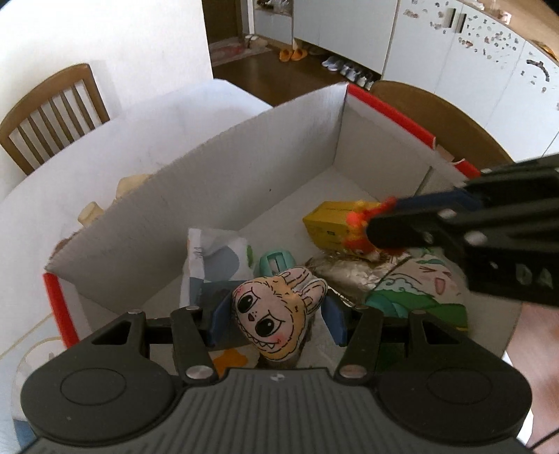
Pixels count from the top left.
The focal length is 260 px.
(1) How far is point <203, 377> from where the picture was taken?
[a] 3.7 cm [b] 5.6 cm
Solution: [b]
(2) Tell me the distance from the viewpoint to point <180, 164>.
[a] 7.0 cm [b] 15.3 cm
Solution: [b]
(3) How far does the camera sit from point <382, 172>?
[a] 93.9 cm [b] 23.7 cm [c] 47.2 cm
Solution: [b]
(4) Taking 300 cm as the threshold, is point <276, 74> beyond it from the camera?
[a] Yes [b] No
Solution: [b]
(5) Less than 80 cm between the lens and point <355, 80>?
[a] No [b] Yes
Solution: [a]
